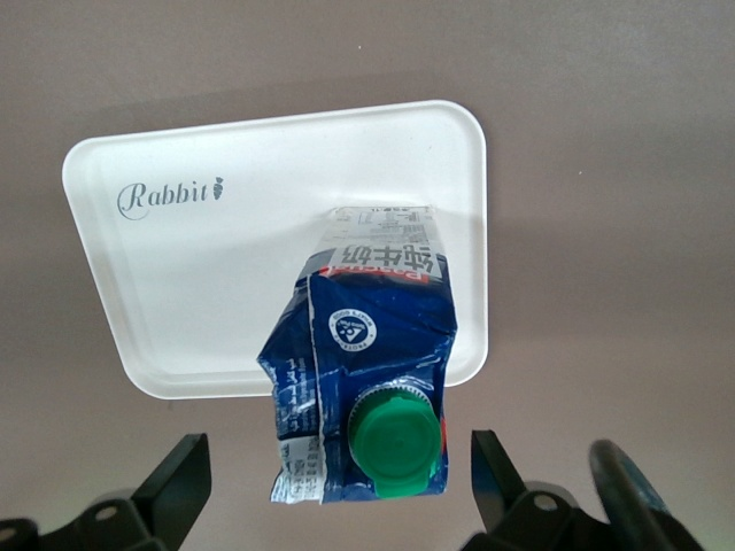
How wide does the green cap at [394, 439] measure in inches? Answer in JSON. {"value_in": 1.2}
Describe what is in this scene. A white rectangular tray with rounded corners lies on a plain brownish-grey surface. A blue carton with a green cap stands over its lower edge, and black gripper parts show at the bottom of the picture.
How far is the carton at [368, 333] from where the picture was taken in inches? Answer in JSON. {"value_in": 6.0}
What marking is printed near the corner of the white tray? It has the word "Rabbit" in dark decorative lettering with a small carrot-like picture beside it.
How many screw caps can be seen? Just one.
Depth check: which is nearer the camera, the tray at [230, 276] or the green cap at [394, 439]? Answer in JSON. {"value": "green cap"}
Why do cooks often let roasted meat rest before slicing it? Resting helps the meat hold on to more of its juices when it is cut.
